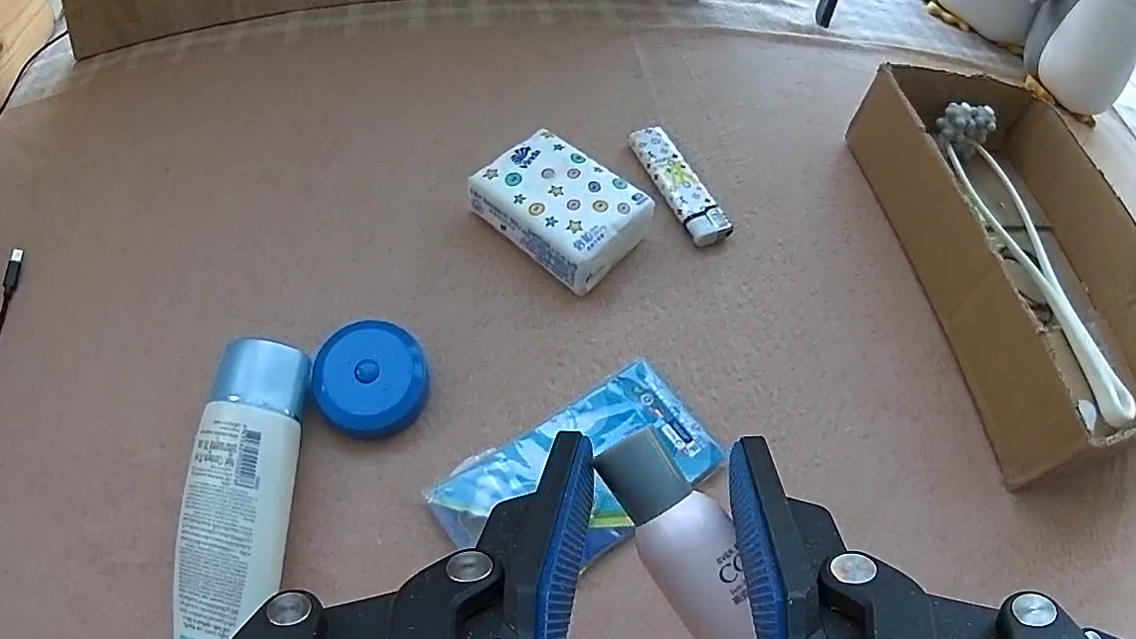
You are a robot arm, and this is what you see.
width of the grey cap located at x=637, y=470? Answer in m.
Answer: 0.014 metres
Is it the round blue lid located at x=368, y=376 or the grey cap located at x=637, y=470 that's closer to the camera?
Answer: the grey cap
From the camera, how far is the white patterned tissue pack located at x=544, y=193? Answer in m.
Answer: 0.273 metres
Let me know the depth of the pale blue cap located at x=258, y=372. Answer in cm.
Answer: 19.6 centimetres
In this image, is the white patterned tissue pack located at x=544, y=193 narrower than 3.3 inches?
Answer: yes
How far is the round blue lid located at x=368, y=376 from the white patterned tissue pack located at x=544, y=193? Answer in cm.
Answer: 11.3 centimetres
